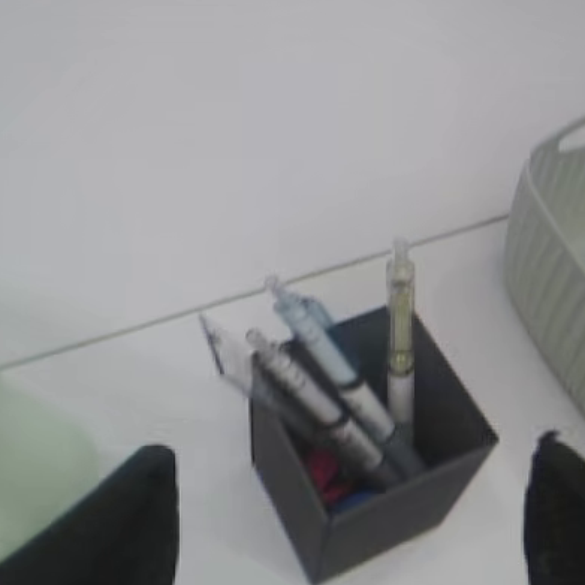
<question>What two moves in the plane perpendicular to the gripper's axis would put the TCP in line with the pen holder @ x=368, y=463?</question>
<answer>Right: 1.0 centimeters; down: 10.5 centimeters</answer>
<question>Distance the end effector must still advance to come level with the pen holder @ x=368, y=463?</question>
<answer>Roughly 16.8 centimeters</answer>
